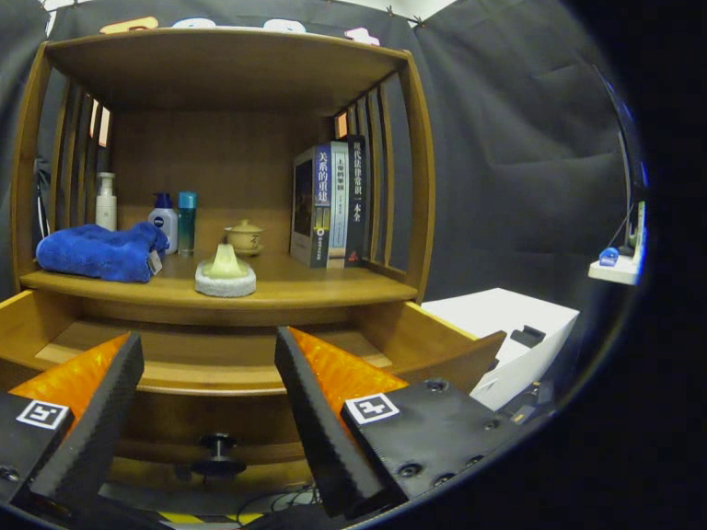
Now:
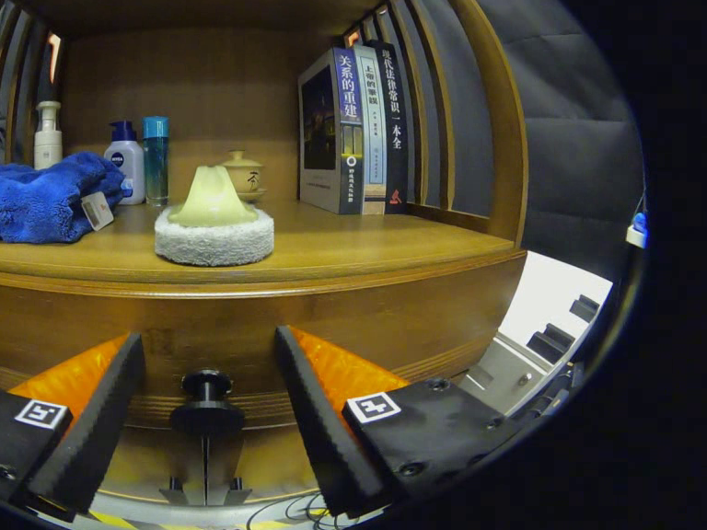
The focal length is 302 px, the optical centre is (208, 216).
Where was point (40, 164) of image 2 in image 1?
[103, 222]
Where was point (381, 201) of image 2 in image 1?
[341, 258]
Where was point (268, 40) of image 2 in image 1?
[273, 124]
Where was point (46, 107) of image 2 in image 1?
[105, 177]
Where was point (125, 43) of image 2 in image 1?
[163, 123]
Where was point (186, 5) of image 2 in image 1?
[211, 98]
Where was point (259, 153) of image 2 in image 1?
[261, 218]
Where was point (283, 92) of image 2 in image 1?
[282, 169]
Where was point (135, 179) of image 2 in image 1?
[171, 237]
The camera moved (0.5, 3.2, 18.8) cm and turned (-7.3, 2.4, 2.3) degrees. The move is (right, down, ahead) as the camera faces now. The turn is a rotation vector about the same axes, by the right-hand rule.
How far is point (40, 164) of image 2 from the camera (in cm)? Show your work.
In image 1: (103, 222)
Lens distortion: too large to triangulate
Depth by eye ≈ 40.2 cm
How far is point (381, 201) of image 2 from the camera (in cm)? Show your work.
In image 1: (341, 258)
Lens distortion: too large to triangulate
Depth by eye ≈ 33.9 cm
